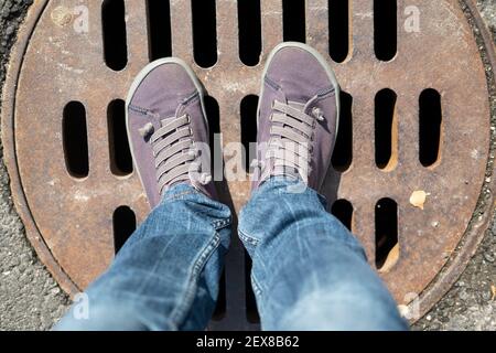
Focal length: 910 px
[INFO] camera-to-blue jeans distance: 105 centimetres
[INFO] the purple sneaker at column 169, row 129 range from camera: 127 centimetres
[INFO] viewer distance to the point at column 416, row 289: 126 centimetres
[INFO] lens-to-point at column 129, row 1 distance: 123 centimetres
